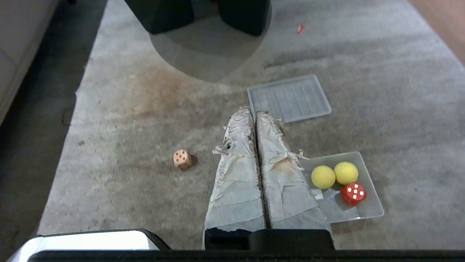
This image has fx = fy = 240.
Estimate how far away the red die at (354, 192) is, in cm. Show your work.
Real size ≈ 6.1 cm
Edge pixels: (342, 199), (363, 188)
Size in pixels = √((363 − 342)² + (199 − 188)²) = 24 px
Distance from the camera = focal length × real size ÷ size in pixels = 240 × 6.1 ÷ 24 = 61.0 cm
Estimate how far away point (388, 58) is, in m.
0.916
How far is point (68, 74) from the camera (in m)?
1.075
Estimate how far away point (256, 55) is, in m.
0.998
